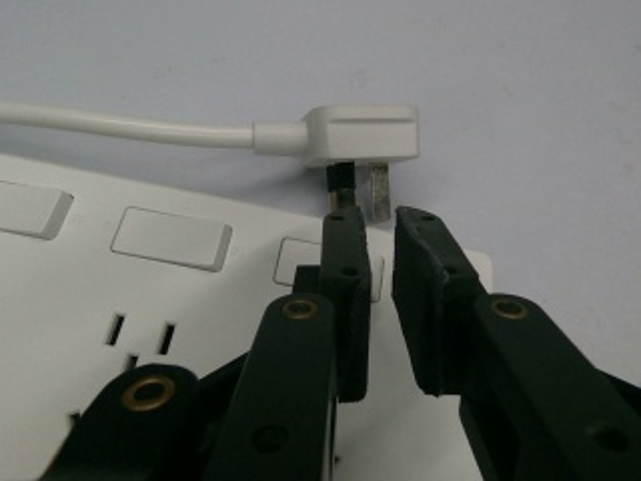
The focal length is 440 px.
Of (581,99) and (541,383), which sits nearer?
(541,383)

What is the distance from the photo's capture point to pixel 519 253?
156 mm

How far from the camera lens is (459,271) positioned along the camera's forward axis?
75mm

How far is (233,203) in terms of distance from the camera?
12.7 cm

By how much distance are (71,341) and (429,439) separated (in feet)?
0.300

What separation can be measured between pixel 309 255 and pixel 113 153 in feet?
0.279

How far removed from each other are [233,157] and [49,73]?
77mm

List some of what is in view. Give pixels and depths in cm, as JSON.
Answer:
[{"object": "white power strip", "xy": [75, 301], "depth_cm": 11.2}]

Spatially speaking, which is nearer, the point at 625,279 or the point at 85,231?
the point at 85,231

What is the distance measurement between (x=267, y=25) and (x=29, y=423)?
0.165 meters

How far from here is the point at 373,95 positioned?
177 mm

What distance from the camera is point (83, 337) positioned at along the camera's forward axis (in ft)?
0.358

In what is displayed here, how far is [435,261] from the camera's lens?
0.078m

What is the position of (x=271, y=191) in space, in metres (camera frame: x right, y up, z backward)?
(-0.017, 0.018, -0.157)

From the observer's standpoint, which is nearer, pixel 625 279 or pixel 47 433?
pixel 47 433

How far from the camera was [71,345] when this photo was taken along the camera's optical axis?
108 mm

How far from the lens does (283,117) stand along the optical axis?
0.169 metres

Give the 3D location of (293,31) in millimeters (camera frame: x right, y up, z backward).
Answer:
(-11, 90, -187)
